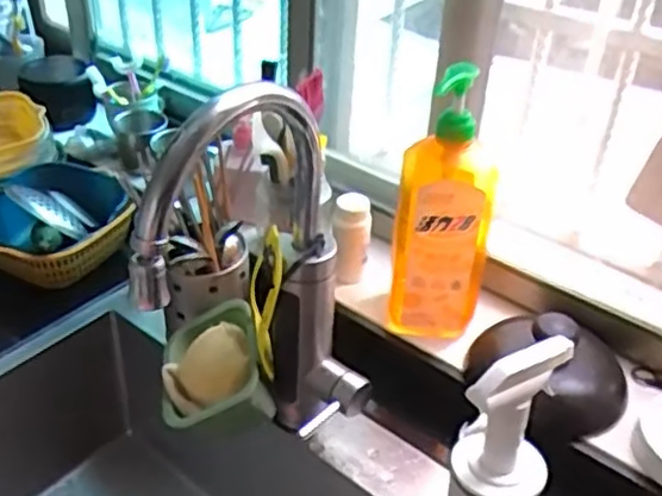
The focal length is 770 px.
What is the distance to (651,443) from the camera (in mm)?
710

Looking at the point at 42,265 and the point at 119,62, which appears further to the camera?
the point at 119,62

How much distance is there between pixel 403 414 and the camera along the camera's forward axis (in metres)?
0.88

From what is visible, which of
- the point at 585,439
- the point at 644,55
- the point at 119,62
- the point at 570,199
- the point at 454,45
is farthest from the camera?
the point at 119,62

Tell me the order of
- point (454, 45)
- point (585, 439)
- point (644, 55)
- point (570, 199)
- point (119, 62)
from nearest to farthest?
1. point (585, 439)
2. point (454, 45)
3. point (644, 55)
4. point (570, 199)
5. point (119, 62)

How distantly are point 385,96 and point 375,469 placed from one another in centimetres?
57.7

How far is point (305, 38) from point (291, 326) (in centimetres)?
35.8

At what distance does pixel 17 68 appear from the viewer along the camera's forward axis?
46.66 inches

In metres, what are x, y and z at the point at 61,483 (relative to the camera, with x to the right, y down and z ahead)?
(-0.335, 0.294, 0.930)

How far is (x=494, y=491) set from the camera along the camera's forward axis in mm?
638

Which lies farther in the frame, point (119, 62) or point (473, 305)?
point (119, 62)

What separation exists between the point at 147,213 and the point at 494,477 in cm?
36.3

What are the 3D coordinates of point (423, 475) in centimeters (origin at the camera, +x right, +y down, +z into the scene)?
(8.8, 21.8, 74.8)

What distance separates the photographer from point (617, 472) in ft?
2.31

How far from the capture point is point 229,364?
2.350 ft

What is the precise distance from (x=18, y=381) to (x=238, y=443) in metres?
0.29

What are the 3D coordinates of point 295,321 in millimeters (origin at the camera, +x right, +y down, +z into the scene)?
(-33, 68, 704)

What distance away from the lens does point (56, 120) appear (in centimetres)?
115.2

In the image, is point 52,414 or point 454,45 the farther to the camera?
point 52,414

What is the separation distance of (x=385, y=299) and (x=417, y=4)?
0.42 m

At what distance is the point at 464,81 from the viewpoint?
2.255 feet

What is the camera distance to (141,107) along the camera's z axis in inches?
41.85

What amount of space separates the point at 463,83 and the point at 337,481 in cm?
39.2
